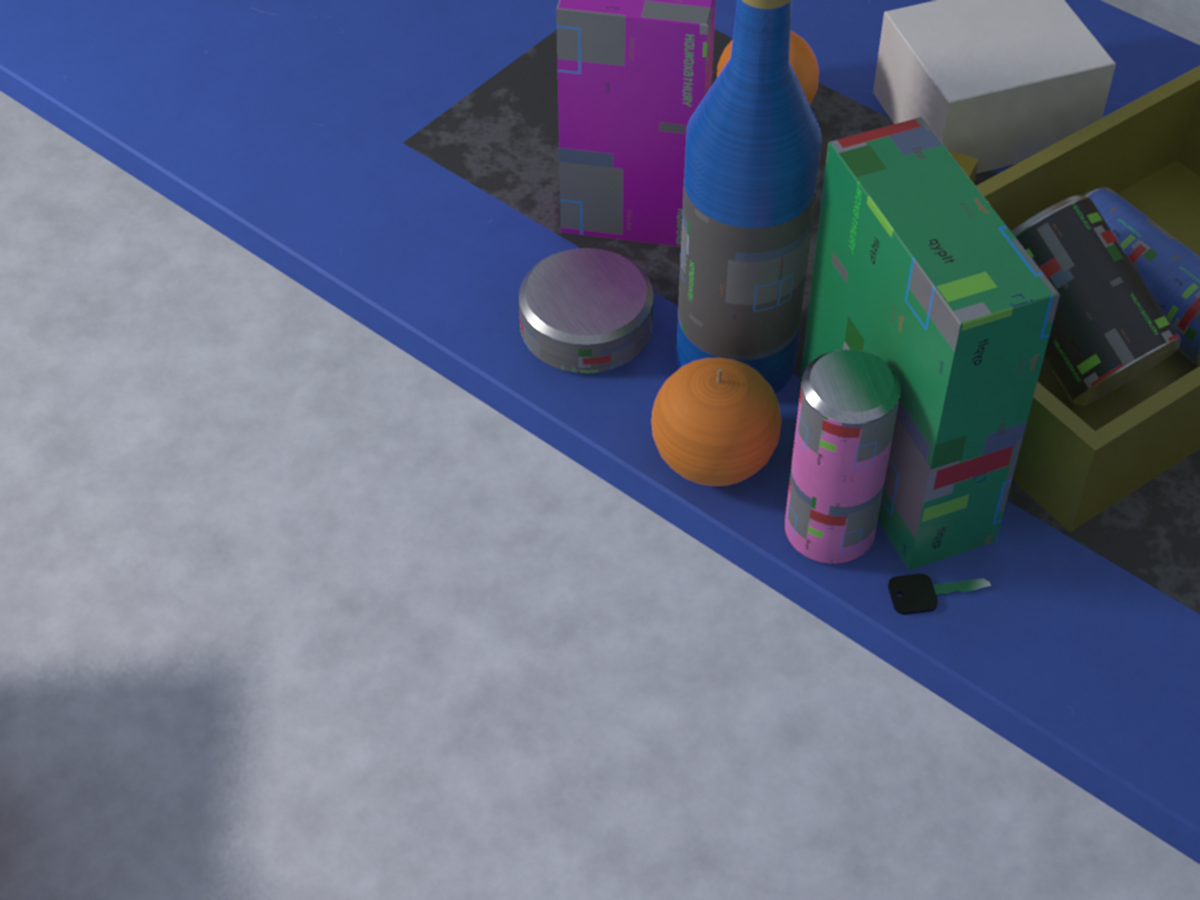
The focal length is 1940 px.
Prompt: In the real world, how wide is the can at pixel (586, 310)?
Response: 8.3 cm

Prompt: Find the distance between the box at pixel (934, 325) and the can at pixel (586, 310).
Response: 28.3 cm

Prompt: Which object lies further away from the lens, the box at pixel (934, 325) or the can at pixel (586, 310)?
Response: the can

